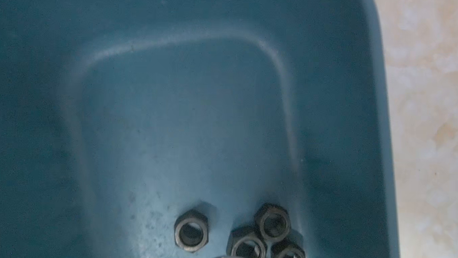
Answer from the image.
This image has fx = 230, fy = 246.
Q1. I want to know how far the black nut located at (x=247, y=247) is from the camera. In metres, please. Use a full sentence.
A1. The estimated depth of the black nut located at (x=247, y=247) from the camera is 0.151 m.

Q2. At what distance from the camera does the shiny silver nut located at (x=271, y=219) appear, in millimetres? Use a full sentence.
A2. The shiny silver nut located at (x=271, y=219) lies at roughly 152 mm from the camera.

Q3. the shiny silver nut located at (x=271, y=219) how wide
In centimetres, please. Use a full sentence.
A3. The shiny silver nut located at (x=271, y=219) is approximately 2.2 cm in width.

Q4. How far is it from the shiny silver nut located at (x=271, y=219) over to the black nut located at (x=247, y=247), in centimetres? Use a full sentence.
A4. The Euclidean distance from the shiny silver nut located at (x=271, y=219) to the black nut located at (x=247, y=247) measures 2.4 cm.

